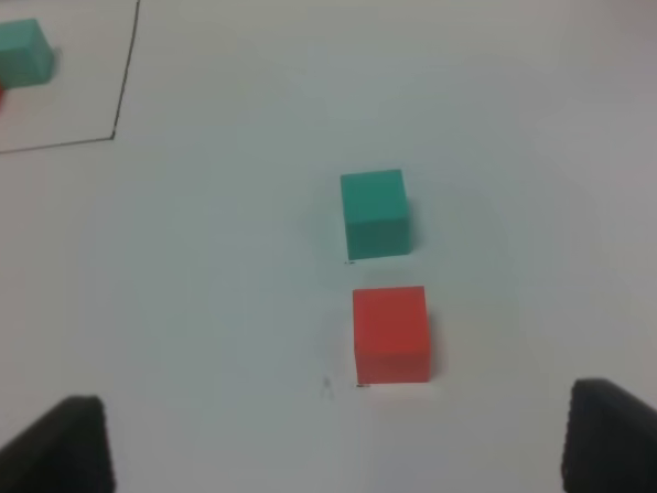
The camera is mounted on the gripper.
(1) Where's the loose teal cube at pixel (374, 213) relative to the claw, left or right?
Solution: right
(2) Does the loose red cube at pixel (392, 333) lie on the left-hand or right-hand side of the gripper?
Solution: right
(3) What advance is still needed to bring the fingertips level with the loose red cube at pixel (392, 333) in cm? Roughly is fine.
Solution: 20 centimeters
